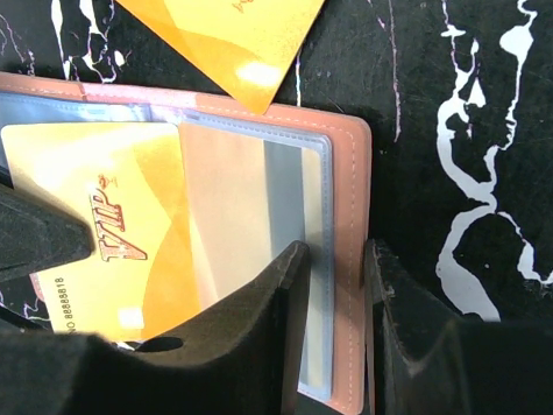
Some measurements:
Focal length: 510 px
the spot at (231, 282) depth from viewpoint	17.8 centimetres.
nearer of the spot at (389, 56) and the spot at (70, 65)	The spot at (389, 56).
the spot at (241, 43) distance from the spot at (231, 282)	8.0 centimetres.
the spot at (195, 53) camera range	15.1 centimetres.
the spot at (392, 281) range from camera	10.4 centimetres.
